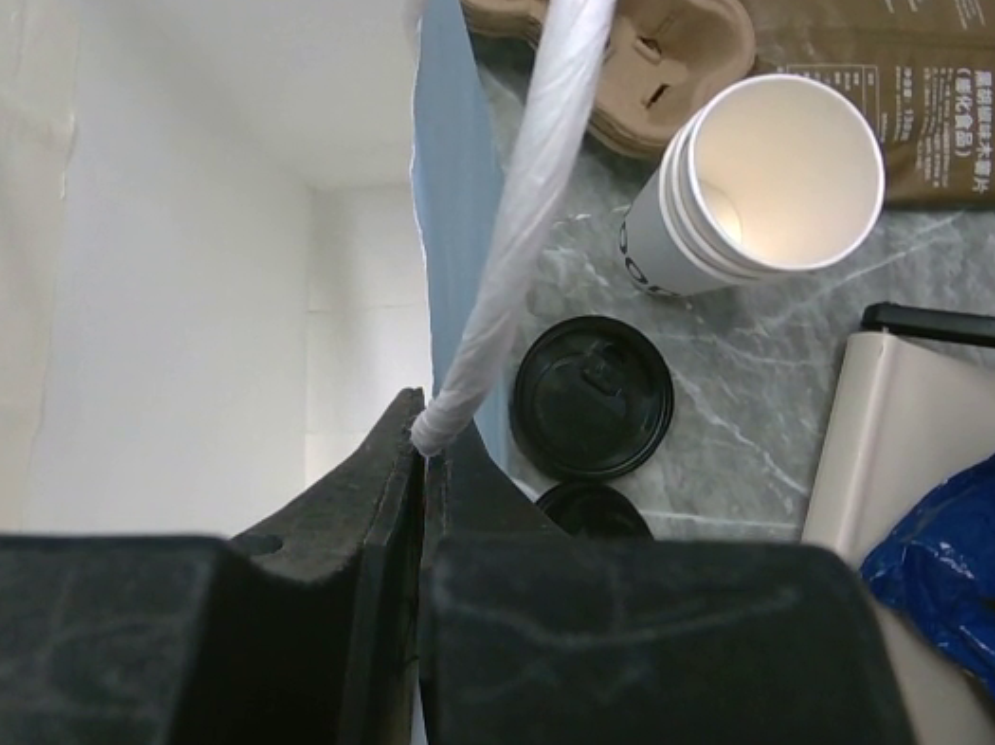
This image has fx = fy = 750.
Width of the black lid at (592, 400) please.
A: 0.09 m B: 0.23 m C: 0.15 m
A
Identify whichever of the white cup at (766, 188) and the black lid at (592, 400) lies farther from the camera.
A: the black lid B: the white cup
A
